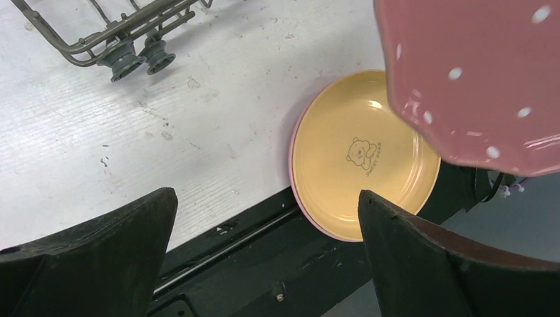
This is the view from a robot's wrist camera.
Query: The surface at (309,274) or the surface at (196,217): which one is nearer the camera? Reply in plain English.
Result: Closer: the surface at (196,217)
Query: The surface at (339,193) or the surface at (452,245): which one is nearer the camera? Reply in plain English.
Result: Closer: the surface at (452,245)
Query: The surface at (548,56) or the surface at (270,82): which one is nearer the camera? Reply in plain English.
Result: Closer: the surface at (548,56)
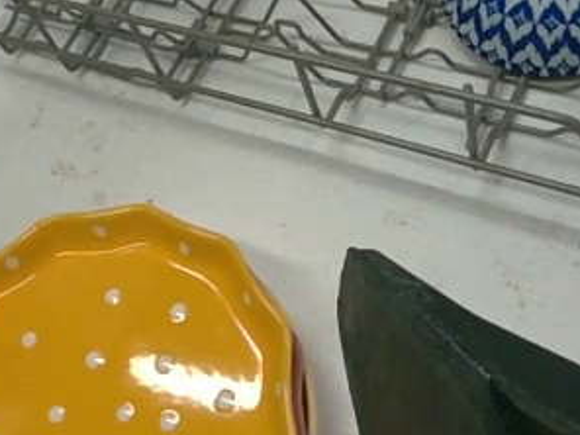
Query: The surface at (508,269) or the surface at (314,22): which one is nearer the camera? Reply in plain English.
Result: Closer: the surface at (508,269)
Query: The surface at (98,353) or the surface at (238,87): which one is nearer the camera? Reply in plain English.
Result: Closer: the surface at (98,353)
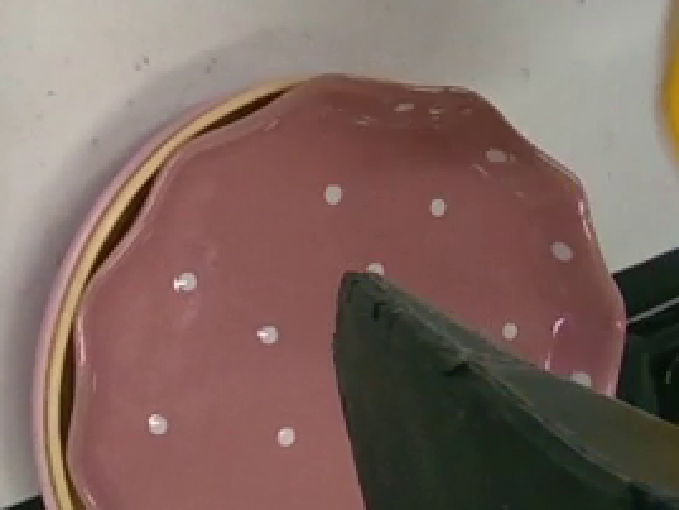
Query: The surface at (559,309) or the surface at (21,491): which one is nearer the camera? Reply in plain English.
Result: Closer: the surface at (21,491)
Query: The surface at (604,132) or the surface at (564,309): which one is nearer the camera? Reply in plain English.
Result: Closer: the surface at (564,309)
